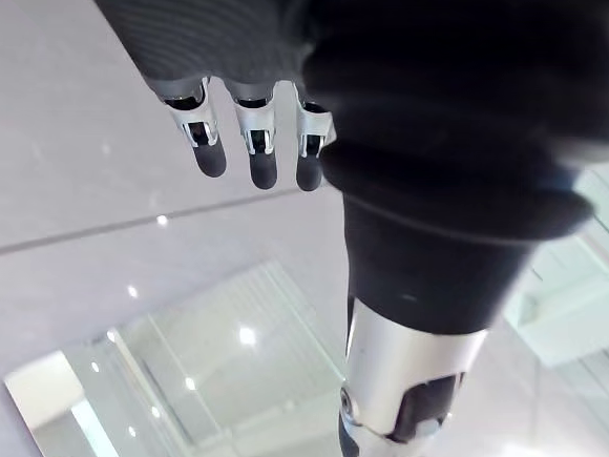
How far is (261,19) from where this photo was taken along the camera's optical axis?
0.059m

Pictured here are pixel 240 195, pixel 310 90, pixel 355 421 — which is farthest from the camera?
pixel 240 195

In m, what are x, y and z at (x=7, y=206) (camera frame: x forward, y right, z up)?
(0.525, -0.463, 0.035)

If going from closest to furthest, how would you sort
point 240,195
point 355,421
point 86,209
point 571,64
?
point 571,64, point 355,421, point 86,209, point 240,195

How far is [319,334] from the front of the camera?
27.63 inches

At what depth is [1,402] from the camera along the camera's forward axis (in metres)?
0.390

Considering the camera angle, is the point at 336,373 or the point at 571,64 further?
the point at 336,373

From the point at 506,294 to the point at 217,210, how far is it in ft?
2.343

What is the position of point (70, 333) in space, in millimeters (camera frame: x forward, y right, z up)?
(471, -329, -149)

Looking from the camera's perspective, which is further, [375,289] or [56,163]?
[56,163]

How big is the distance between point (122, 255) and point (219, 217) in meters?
0.212

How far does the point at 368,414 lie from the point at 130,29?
11.2cm

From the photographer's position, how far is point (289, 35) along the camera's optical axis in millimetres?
60

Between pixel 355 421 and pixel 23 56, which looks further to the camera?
pixel 23 56

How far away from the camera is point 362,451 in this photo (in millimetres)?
97

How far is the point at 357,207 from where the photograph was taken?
2.67 inches

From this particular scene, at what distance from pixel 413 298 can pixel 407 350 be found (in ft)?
0.045

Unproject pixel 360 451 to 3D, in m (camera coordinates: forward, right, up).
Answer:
(0.097, 0.017, -0.069)

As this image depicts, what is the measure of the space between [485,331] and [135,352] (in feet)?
1.794

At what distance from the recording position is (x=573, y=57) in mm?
41

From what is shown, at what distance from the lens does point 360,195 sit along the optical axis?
6.2 cm

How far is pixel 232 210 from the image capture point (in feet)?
2.486

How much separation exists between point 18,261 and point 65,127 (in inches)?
11.77
